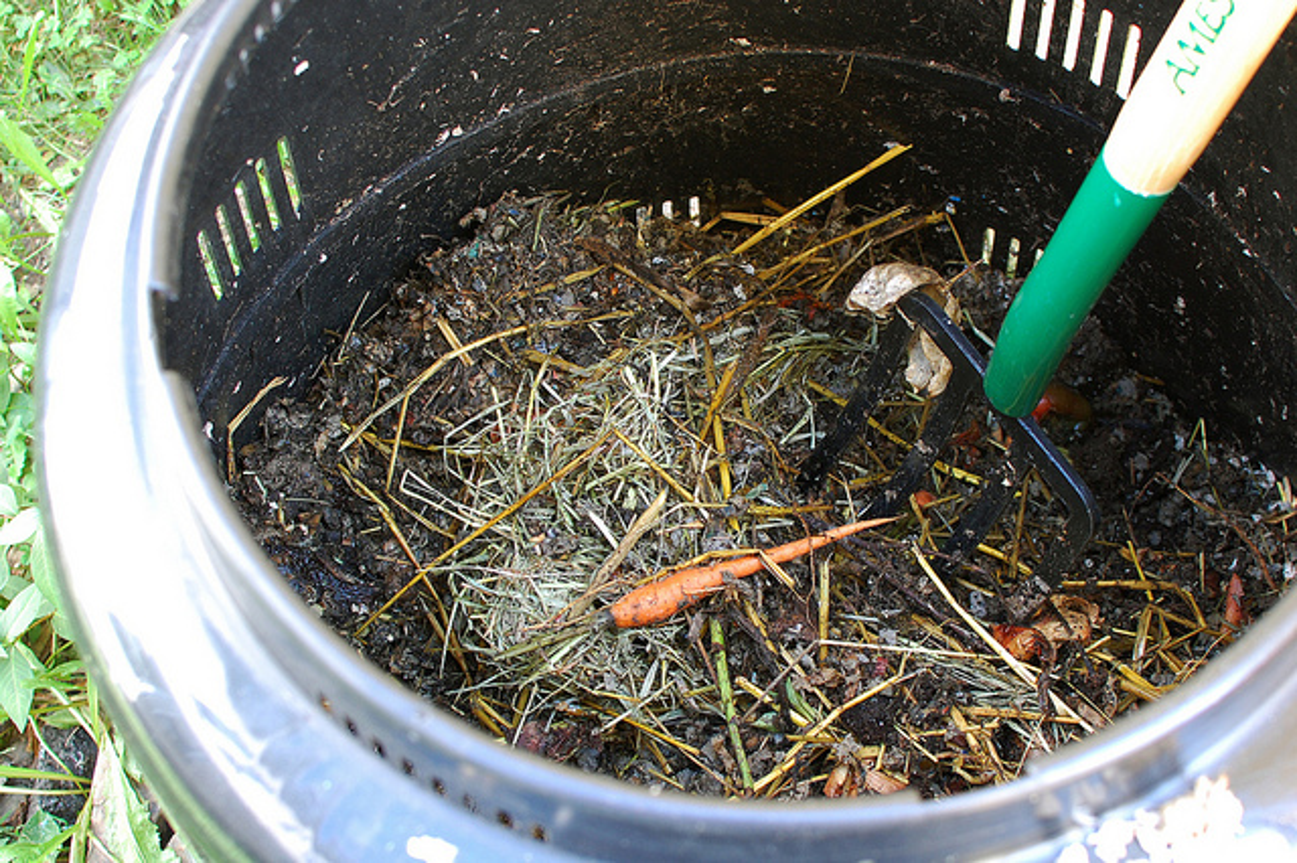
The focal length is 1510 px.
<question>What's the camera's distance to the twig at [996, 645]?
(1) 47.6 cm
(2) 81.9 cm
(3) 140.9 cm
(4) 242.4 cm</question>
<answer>2</answer>
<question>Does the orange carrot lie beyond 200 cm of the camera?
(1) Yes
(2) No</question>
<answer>2</answer>
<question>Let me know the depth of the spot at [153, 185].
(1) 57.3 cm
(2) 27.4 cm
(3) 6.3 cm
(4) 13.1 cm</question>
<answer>1</answer>
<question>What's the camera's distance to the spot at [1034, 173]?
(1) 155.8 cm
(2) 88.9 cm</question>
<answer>2</answer>
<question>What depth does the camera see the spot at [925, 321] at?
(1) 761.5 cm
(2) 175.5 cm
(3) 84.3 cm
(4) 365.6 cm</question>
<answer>3</answer>
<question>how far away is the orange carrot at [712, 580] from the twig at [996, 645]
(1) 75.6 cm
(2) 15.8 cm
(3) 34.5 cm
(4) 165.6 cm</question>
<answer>2</answer>
